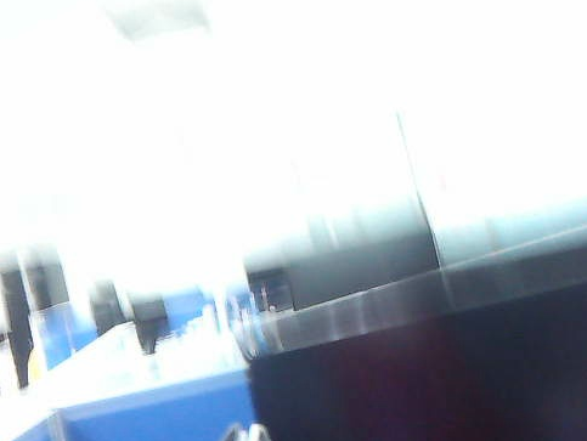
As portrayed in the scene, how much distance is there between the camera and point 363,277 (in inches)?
38.90

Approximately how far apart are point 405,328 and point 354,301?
447 millimetres

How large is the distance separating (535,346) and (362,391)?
196 millimetres

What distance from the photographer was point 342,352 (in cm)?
53.5

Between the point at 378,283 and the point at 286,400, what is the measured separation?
1.591 ft

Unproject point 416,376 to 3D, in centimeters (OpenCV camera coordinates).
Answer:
(12.2, 15.4, 54.8)

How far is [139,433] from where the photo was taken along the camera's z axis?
0.694 m

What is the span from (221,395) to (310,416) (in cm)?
21.9

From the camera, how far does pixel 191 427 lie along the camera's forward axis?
701 mm

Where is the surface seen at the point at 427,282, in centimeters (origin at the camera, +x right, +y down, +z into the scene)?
(22.6, 10.5, 92.9)

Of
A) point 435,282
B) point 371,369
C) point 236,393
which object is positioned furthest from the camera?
point 435,282

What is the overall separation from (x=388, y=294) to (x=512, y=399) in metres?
0.404

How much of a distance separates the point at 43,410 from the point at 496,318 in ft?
1.752

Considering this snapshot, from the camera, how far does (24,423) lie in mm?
611

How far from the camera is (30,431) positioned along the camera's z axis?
61.5 centimetres

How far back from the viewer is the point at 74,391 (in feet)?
2.384

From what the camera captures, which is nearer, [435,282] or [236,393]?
[236,393]

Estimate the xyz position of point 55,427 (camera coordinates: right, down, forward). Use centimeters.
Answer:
(-28.9, 25.1, 68.0)

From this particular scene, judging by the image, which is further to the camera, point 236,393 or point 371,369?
point 236,393

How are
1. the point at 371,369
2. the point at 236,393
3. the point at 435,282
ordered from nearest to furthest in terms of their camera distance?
1. the point at 371,369
2. the point at 236,393
3. the point at 435,282

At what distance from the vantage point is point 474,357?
56.4cm

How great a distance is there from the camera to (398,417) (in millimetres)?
539
